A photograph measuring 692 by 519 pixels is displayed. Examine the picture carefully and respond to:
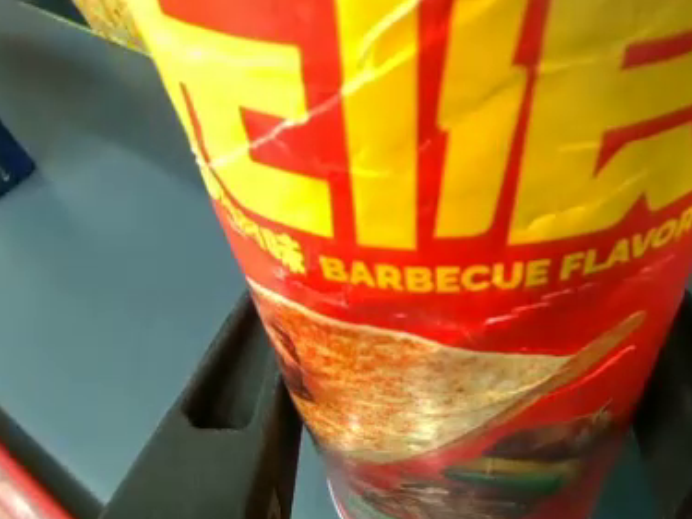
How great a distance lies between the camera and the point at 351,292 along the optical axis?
0.07m

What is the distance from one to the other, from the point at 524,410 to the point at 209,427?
46mm

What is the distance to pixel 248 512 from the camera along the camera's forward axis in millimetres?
77

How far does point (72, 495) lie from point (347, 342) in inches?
7.93

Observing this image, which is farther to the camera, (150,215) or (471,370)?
(150,215)

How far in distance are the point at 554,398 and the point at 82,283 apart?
27.3 centimetres

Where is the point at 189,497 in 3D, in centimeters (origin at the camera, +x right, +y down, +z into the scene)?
(-1.9, 3.0, 7.9)

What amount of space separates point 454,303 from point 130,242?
0.900 feet

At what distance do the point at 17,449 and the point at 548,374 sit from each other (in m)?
0.23

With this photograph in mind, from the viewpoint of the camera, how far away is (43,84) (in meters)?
0.39

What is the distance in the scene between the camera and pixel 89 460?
0.798ft

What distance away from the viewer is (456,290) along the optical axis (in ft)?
0.20

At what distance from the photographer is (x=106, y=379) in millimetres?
268

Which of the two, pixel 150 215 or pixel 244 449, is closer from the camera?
pixel 244 449

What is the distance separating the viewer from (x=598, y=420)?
85mm

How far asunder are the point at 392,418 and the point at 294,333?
0.02 metres

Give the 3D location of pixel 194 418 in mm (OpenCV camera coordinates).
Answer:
(-22, 23, 92)

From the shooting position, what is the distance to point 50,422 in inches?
10.27

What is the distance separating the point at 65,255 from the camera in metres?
0.32

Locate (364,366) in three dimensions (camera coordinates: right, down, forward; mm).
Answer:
(3, 13, 76)

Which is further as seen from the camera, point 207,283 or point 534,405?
point 207,283
